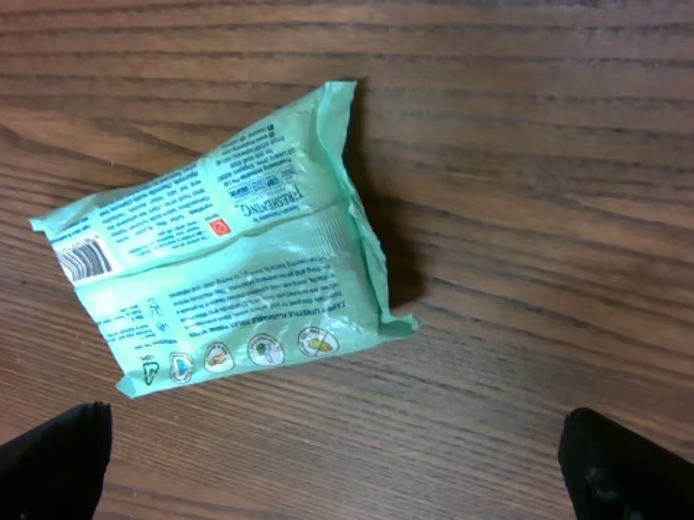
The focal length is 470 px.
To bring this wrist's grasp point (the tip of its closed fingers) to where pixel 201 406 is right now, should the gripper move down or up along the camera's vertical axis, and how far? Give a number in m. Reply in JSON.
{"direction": "down", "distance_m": 0.028}

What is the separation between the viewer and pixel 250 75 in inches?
5.61

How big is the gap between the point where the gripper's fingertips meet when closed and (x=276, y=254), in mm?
59

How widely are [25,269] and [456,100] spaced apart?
0.185 m

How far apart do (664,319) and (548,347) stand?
1.31 inches

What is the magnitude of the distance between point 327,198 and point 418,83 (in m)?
0.042

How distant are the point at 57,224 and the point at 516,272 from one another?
0.154 meters

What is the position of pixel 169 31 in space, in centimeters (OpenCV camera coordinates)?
(-5.5, -7.1, 14.3)

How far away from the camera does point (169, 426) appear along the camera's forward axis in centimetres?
20.9

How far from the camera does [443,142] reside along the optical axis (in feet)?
0.448

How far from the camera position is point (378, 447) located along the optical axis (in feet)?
0.603

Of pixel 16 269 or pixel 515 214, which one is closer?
pixel 515 214

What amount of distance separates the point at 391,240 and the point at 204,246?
0.058 m

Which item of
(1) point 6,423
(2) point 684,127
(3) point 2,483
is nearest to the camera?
(3) point 2,483

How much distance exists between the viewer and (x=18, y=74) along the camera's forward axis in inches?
6.36

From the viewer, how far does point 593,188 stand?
0.432 ft

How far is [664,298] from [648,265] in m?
0.012

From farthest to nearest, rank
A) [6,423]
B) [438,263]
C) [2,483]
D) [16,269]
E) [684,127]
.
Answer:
[6,423] > [16,269] > [438,263] > [684,127] > [2,483]

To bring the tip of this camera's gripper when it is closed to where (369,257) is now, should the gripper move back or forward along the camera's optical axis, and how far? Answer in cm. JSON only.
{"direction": "forward", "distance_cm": 3.9}

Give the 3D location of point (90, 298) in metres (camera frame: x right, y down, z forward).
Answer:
(-0.092, 0.014, 0.165)

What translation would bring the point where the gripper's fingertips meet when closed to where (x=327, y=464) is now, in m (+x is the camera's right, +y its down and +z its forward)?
(-0.006, 0.050, 0.099)

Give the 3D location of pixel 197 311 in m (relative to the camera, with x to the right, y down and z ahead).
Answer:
(-0.049, 0.017, 0.154)

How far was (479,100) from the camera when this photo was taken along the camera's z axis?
0.427 feet

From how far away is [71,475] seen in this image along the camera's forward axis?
0.267ft

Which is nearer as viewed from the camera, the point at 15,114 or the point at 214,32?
the point at 214,32

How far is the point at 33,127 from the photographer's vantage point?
0.551 ft

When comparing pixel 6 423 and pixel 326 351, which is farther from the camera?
pixel 6 423
